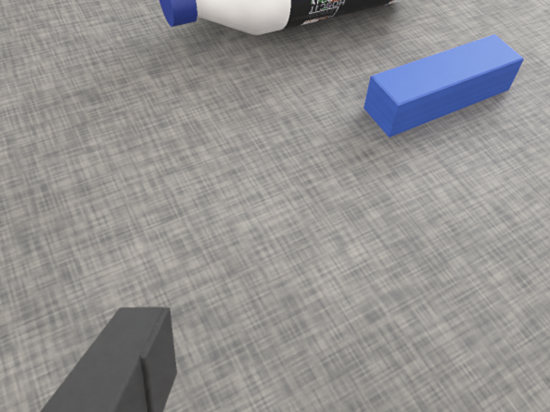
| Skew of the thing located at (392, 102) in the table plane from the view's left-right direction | 28° |
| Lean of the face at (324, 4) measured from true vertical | 9° |
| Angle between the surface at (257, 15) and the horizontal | 84° |
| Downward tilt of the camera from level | 54° |
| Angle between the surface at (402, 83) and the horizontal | 0° |
